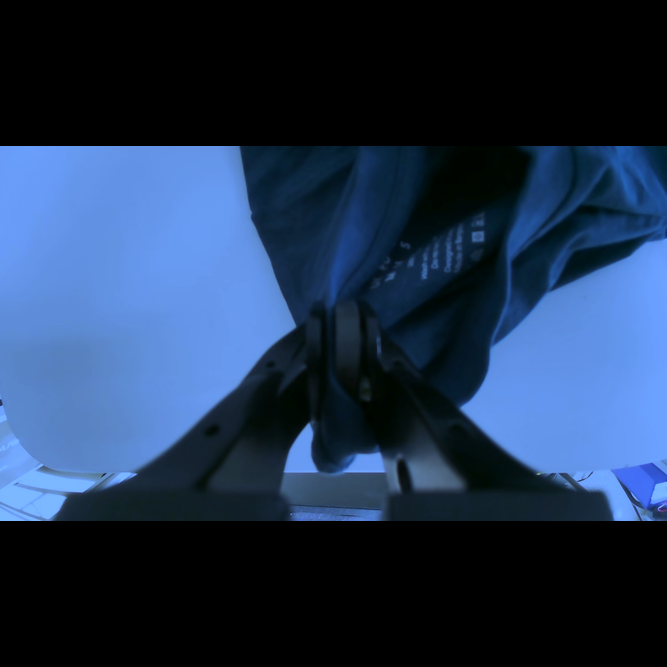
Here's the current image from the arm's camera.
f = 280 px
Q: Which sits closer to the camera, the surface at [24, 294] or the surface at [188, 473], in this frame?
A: surface at [188, 473]
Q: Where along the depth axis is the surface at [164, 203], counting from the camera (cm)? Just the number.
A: 17.6
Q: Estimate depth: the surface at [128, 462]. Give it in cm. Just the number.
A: 21.7
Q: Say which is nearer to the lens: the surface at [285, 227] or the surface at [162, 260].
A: surface at [285, 227]
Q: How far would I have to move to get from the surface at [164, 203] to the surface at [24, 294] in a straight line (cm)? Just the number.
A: 13.8
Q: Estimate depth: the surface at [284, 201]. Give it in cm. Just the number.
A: 14.4
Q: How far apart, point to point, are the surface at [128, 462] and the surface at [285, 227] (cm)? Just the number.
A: 21.7
